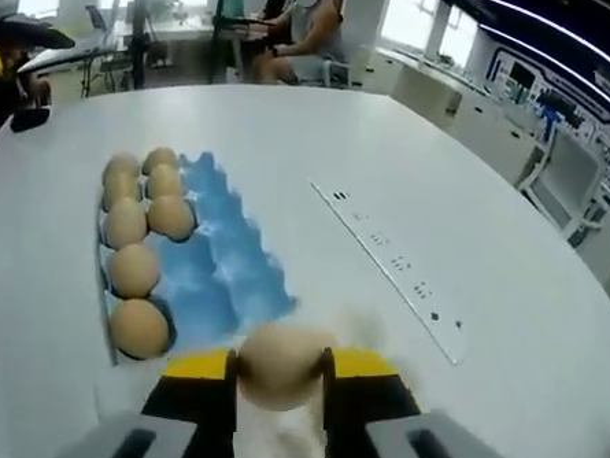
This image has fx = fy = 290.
Under 24 inches from the camera, point <343, 246>? Reply YES or NO.
YES
Of the two, the blue egg tray at <229, 273> and point <136, 321>, which one is farther back?
The blue egg tray at <229, 273> is the more distant one.
Could you tell me how far apart the blue egg tray at <229, 273> and point <468, 392> really are?
Estimated: 10.0 inches.
Estimate the real-world distance between point <466, 358> and point <377, 147>.
About 17.2 inches, straight-line.
